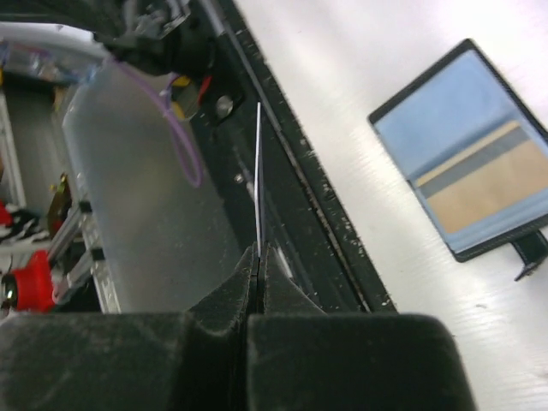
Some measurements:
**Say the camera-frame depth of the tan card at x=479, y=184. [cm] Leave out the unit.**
26.4

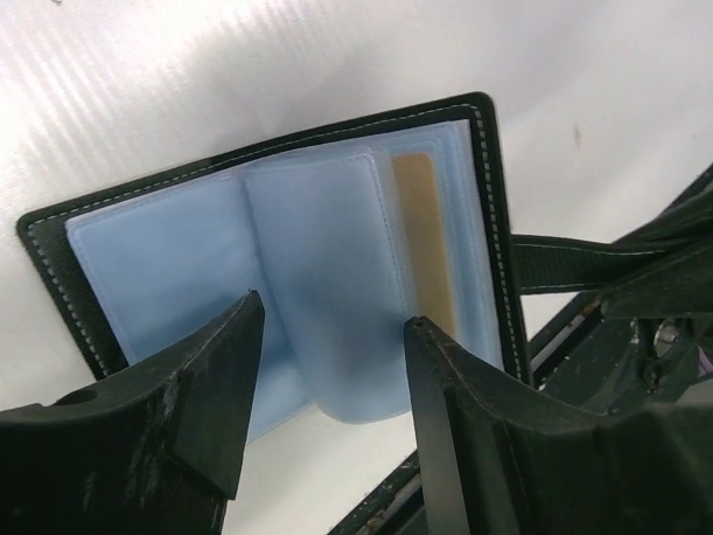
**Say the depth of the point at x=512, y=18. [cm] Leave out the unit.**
20.4

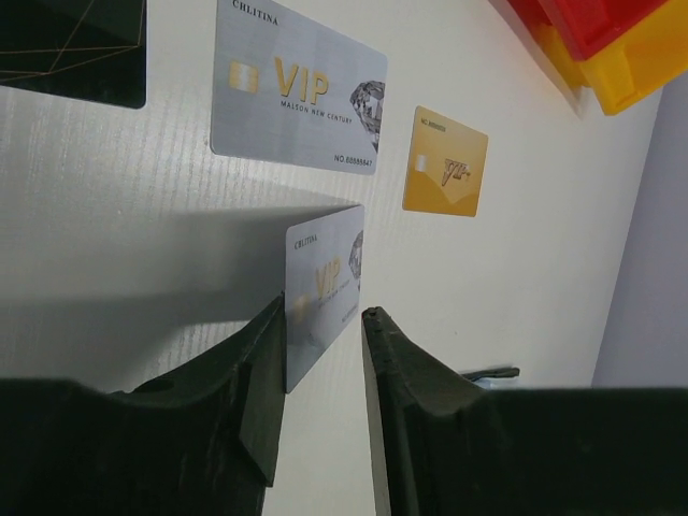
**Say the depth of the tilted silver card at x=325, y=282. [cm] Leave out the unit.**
16.9

